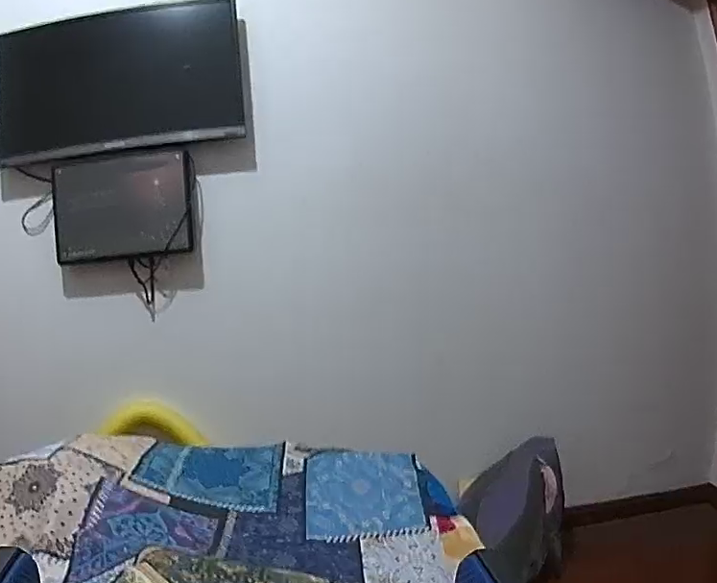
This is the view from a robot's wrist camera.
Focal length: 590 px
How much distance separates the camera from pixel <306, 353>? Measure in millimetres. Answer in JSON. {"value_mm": 1688}
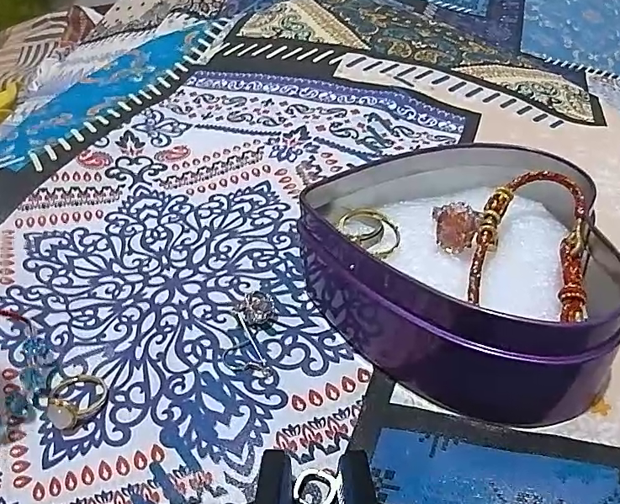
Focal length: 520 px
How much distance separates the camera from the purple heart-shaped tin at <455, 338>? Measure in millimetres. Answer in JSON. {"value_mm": 115}
